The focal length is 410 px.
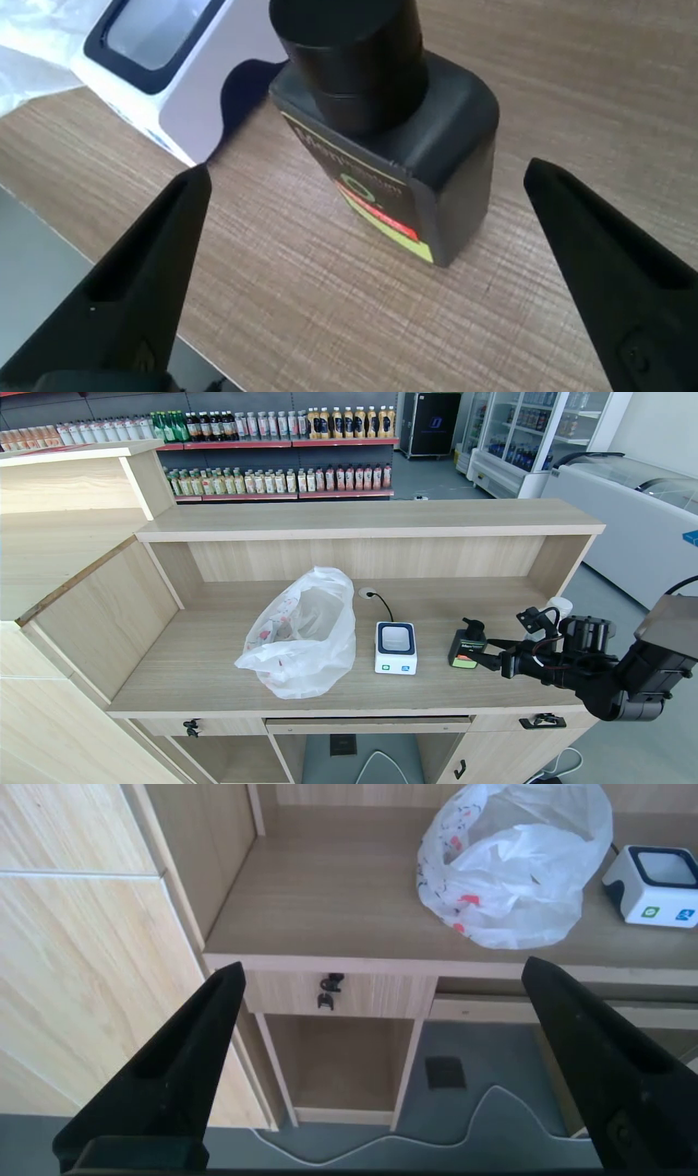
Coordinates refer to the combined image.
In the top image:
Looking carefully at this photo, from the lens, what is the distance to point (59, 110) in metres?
0.31

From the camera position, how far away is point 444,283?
188 millimetres

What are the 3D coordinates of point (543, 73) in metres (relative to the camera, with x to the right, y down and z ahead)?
(0.102, -0.065, 0.214)

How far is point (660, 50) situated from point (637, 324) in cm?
18.5

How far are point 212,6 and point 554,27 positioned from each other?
191mm

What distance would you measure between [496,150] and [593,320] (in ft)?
0.41

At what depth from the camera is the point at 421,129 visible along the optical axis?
4.38 inches

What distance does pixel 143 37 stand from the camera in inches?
9.15

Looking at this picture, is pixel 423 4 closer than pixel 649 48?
No

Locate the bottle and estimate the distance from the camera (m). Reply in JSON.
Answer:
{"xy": [386, 135], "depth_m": 0.113}

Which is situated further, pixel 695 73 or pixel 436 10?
pixel 436 10

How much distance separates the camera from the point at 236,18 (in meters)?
0.23

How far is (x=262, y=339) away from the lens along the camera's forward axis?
0.20 metres

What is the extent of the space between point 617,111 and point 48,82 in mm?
375

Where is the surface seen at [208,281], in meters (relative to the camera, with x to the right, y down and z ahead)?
(-0.077, 0.047, 0.216)

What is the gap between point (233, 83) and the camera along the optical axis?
0.24m

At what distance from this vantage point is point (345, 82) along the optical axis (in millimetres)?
94

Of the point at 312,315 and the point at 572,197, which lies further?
the point at 312,315

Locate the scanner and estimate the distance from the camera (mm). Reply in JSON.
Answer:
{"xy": [175, 36], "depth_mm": 228}
